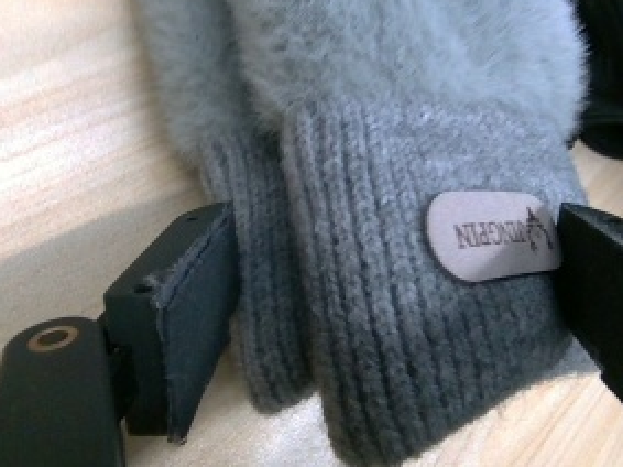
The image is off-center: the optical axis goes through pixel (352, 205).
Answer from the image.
Determine the vector, in centimetres, from the camera's origin to the small pale label, with components along x right, y down, z forward.
(2.9, 0.5, 10.2)
Assuming the axes x right, y down, z forward, what is the location of the mitten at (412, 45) in centimetres relative to the camera?
(1.4, -3.7, 11.1)
